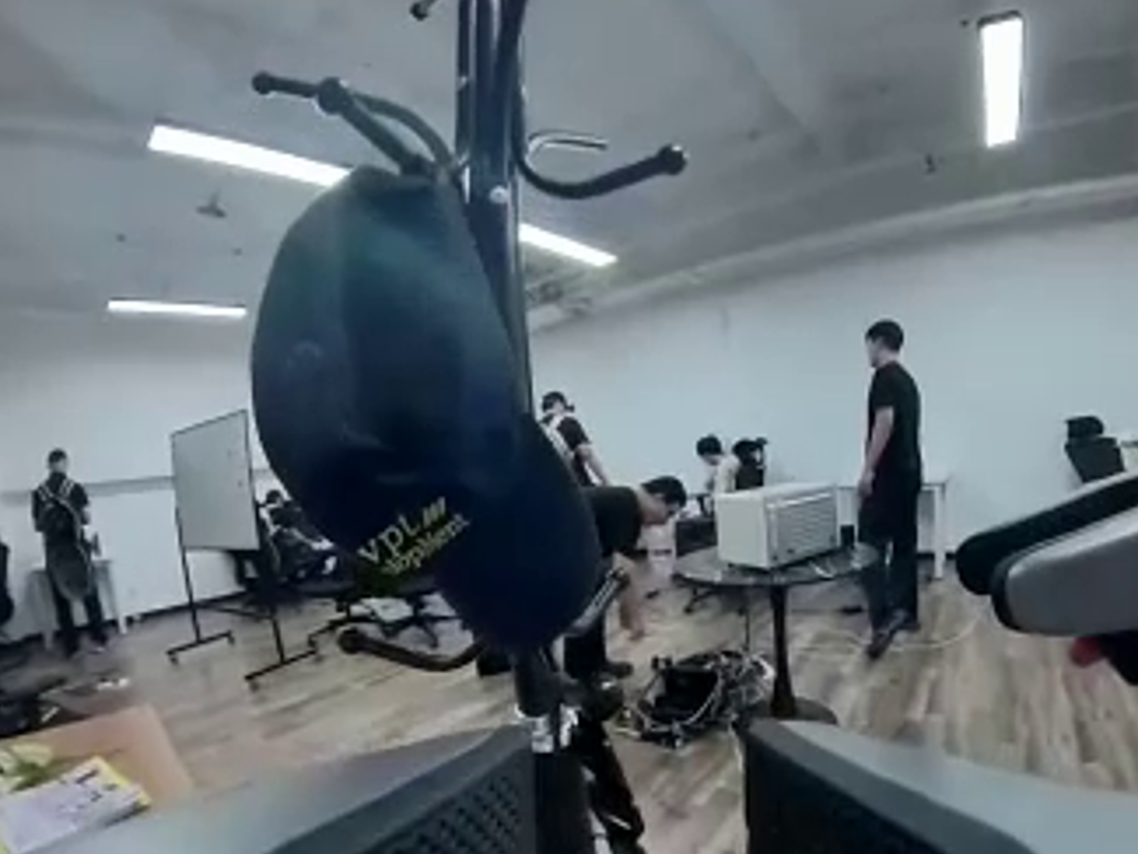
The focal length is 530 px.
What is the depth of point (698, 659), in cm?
258.2
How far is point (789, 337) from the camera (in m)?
4.571
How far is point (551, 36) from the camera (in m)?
2.617
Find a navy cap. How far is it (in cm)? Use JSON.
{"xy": [397, 428], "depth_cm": 23.3}
